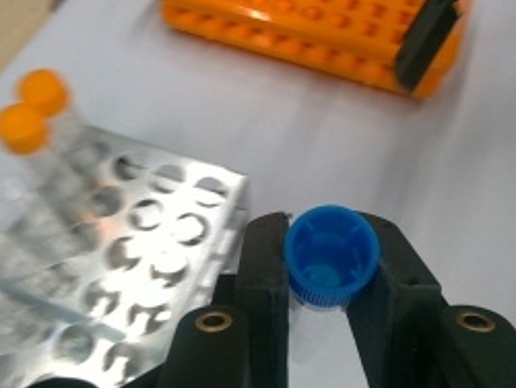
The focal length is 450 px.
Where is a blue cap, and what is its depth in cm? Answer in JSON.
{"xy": [333, 244], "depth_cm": 9.5}
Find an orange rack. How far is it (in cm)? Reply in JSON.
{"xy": [323, 19], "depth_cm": 33.3}
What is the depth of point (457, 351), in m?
0.065
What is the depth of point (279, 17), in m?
0.334
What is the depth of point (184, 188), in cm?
23.6
